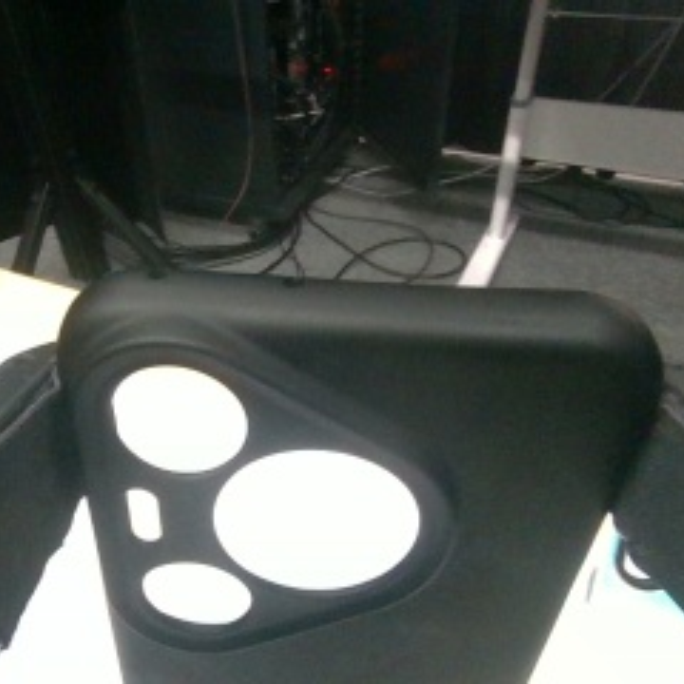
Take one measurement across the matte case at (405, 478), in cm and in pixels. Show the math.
Real size ~ 7.3 cm
Edges: (86, 478), (622, 478)
Apparent size = 622 - 86 = 536 px
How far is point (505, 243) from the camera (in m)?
1.657
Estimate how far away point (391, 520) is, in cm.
8.4
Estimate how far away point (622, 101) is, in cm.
159.0
